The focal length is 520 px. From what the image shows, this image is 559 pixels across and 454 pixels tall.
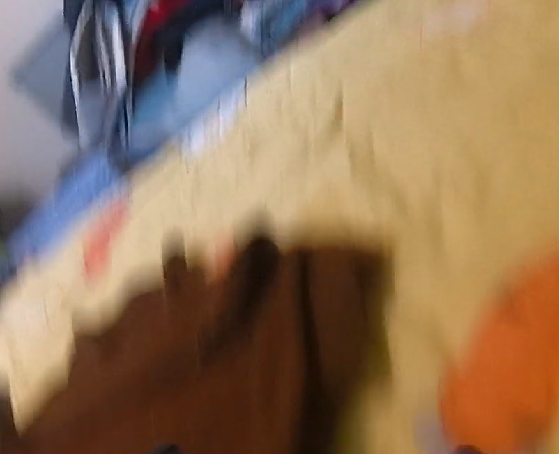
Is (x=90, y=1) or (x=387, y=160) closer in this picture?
(x=387, y=160)

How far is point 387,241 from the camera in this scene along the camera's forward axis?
22.2cm

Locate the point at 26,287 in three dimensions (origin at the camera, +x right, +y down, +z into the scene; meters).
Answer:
(-0.389, 0.077, 0.726)

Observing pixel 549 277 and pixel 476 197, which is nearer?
pixel 549 277

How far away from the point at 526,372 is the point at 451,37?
25.5 centimetres

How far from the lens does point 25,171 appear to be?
8.538 ft

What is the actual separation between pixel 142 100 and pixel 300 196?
5.394 feet

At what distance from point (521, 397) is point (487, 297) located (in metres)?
0.042

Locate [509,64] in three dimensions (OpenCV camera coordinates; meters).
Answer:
(0.120, -0.093, 0.252)

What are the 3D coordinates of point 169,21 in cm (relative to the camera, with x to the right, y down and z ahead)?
(-39.2, -74.3, 172.2)

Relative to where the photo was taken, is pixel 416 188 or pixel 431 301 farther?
pixel 416 188

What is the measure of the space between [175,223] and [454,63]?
9.86 inches

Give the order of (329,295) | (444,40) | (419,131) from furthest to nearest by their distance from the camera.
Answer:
(444,40)
(419,131)
(329,295)

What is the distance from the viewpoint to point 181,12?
5.621ft

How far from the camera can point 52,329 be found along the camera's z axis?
490 mm

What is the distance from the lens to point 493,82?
24.9 centimetres

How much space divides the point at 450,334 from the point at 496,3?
26.1 cm

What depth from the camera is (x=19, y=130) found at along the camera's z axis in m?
2.461

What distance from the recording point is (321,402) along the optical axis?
18.1 cm

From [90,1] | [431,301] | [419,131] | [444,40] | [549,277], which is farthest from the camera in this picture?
[90,1]

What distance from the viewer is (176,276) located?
0.344 meters

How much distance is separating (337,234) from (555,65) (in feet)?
0.464

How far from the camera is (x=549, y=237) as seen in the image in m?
0.163
